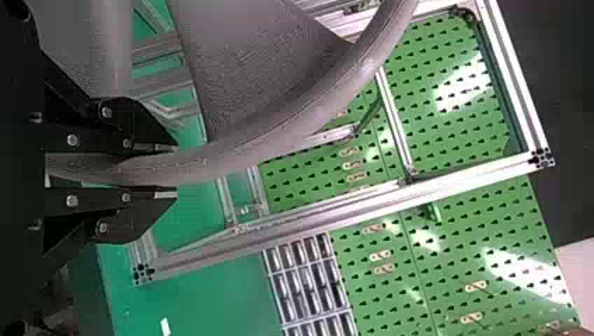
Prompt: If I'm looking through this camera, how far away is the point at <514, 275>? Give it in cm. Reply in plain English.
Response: The estimated depth of the point at <514, 275> from the camera is 109.6 cm.

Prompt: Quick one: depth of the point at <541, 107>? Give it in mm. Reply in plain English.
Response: The point at <541, 107> sits 1216 mm from the camera.

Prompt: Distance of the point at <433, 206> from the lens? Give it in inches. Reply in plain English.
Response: The point at <433, 206> appears at a camera distance of 42.1 in.

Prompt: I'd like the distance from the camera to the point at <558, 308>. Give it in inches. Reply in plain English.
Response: Looking through the camera, the point at <558, 308> is about 42.7 in away.

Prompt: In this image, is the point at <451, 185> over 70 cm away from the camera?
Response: No

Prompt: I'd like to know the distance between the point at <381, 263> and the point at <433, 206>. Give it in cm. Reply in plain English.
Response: As the crow flies, the point at <381, 263> to the point at <433, 206> is 28.0 cm.

